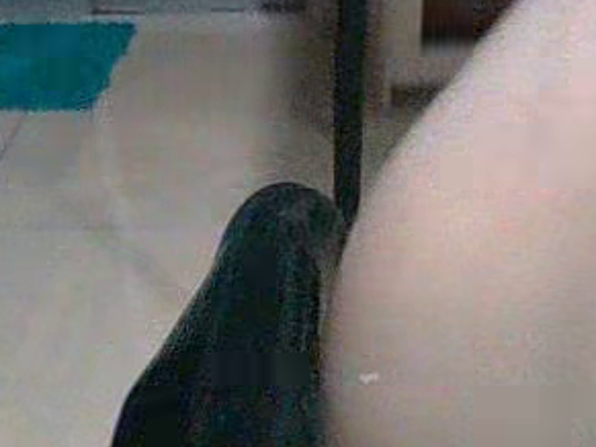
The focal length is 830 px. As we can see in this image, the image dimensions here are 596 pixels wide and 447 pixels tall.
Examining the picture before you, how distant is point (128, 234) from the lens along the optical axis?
1068mm

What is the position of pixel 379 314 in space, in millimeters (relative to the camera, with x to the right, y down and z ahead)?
(6, 7, 61)

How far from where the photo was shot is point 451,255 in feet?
0.188

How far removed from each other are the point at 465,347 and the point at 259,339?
14 millimetres

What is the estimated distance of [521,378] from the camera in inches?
2.26

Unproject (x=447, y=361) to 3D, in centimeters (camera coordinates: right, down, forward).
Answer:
(1.0, 1.0, 5.9)

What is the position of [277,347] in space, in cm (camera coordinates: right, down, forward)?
(-0.1, 0.9, 6.0)

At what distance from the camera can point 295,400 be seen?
56 mm

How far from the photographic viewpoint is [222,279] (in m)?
0.068

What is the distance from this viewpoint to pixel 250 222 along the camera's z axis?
7.8 centimetres

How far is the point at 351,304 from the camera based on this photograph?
0.064 metres

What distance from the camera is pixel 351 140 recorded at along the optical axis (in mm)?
742

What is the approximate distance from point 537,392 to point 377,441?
0.012 meters

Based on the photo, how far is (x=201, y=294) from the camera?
67 mm
